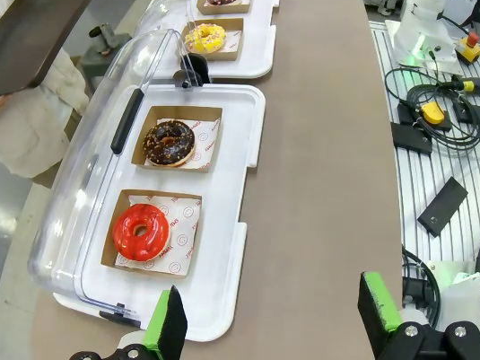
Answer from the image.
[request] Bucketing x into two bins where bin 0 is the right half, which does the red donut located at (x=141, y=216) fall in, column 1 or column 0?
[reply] Column 1
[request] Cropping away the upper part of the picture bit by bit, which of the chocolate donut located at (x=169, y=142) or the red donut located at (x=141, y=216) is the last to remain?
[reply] The red donut
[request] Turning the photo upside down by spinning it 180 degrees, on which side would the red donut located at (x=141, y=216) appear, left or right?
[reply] Right
